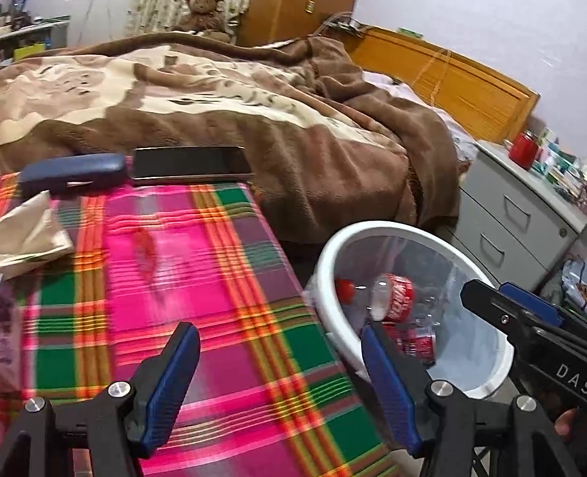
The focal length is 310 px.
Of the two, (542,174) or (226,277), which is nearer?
(226,277)

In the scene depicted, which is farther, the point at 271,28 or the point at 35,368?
the point at 271,28

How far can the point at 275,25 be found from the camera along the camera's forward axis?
1.585m

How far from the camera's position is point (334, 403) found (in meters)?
0.193

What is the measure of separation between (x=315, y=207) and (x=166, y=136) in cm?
33.3

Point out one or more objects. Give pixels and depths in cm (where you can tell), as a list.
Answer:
- blue case [72, 176]: 27.8 cm
- dark phone [191, 164]: 36.5 cm
- crumpled paper bag [24, 235]: 19.9 cm
- red cap [345, 290]: 34.5 cm
- bed [196, 94]

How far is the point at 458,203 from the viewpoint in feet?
2.726

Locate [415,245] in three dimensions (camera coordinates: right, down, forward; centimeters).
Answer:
(15.8, 0.8, 38.2)

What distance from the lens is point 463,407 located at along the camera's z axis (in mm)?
64

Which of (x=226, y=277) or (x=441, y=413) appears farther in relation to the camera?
(x=226, y=277)

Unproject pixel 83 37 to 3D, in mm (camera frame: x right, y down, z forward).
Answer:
(-1582, -1560, 1588)

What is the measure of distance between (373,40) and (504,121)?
3.052 ft

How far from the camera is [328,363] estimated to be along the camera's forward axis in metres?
0.218

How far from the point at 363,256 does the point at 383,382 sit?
0.291 meters

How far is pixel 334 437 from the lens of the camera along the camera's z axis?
17.4cm

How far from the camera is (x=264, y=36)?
171.3 centimetres

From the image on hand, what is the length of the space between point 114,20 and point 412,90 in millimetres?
2180

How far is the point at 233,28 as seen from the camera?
2.061 metres
